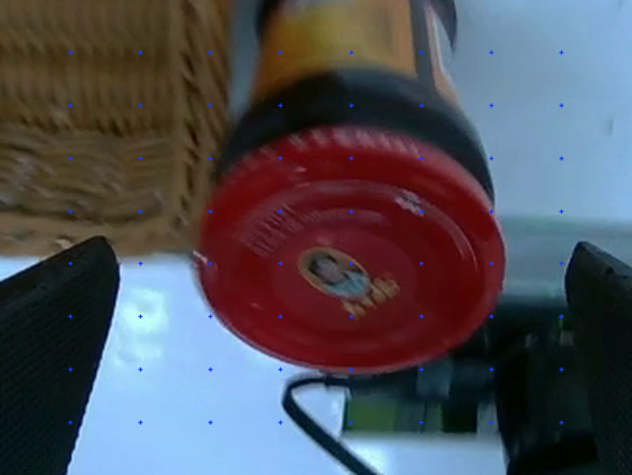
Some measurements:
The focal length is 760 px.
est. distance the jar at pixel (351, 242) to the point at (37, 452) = 67 millimeters.
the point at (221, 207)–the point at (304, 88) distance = 32 millimeters.
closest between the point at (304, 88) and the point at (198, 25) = The point at (304, 88).
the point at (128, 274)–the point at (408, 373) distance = 146 millimeters.
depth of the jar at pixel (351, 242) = 154 millimeters.
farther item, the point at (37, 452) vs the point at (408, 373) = The point at (408, 373).
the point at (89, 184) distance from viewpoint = 272 millimeters.
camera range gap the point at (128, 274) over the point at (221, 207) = 200 millimeters.
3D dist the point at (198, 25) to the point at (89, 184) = 90 millimeters.
